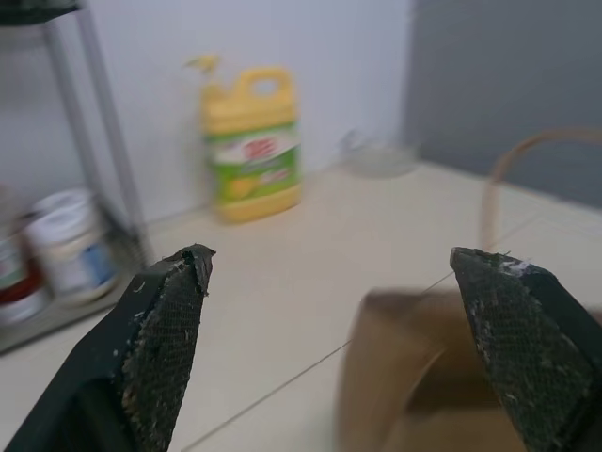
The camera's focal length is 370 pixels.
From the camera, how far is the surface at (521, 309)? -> The surface at (521, 309) sits about 7.2 cm away.
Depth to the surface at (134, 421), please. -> 6.1 cm or so.
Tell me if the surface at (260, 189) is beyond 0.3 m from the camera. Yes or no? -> yes
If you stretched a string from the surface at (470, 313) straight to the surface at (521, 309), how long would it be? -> Straight line: 2.1 cm.
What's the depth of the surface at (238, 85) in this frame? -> Close to 53.5 cm.
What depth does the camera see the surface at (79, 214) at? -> About 40.9 cm from the camera.
